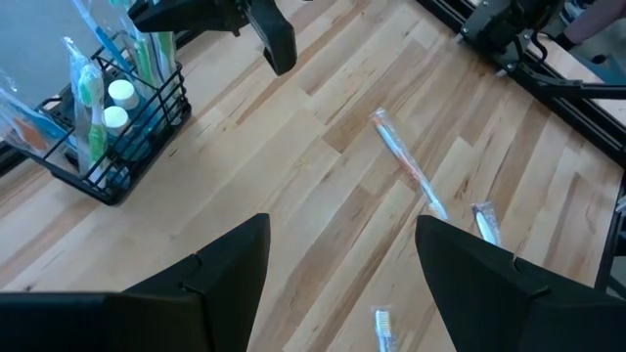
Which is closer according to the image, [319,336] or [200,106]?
[319,336]

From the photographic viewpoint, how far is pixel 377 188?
462mm

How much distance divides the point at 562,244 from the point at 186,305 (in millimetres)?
641

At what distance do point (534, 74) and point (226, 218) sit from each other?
62.0 cm

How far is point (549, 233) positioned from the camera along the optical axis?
51.8 centimetres

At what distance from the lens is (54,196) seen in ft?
1.15

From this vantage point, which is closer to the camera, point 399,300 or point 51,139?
point 51,139

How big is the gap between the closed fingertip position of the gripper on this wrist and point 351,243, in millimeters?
325

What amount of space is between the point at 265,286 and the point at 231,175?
14.5 cm

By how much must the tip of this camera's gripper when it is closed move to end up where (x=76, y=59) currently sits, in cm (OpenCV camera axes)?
(-17.0, -9.9, 10.1)

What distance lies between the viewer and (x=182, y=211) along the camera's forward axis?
1.253 feet

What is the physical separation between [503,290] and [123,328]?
67 millimetres

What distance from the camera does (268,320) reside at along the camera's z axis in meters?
0.37

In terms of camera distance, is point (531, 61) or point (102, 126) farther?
point (531, 61)

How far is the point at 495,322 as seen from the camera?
2.65 inches

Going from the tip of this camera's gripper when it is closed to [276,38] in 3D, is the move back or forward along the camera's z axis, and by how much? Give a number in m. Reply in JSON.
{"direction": "forward", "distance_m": 0.113}

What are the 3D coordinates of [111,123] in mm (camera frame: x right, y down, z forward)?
(-191, -52, 294)

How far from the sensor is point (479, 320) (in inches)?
2.86

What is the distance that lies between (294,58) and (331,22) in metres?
0.34

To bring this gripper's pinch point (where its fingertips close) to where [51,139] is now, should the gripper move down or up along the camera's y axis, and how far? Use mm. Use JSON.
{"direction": "up", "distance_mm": 54}

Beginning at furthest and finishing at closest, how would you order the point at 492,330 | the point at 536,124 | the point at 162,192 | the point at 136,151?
the point at 536,124, the point at 162,192, the point at 136,151, the point at 492,330

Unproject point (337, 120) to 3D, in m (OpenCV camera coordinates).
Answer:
(0.035, -0.088, 0.482)

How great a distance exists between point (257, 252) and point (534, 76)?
0.70 meters

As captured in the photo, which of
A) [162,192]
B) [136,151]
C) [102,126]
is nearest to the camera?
[102,126]

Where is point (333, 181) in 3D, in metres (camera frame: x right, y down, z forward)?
(0.025, 0.004, 0.447)

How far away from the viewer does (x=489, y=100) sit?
583 millimetres

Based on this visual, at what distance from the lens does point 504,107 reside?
0.59 meters
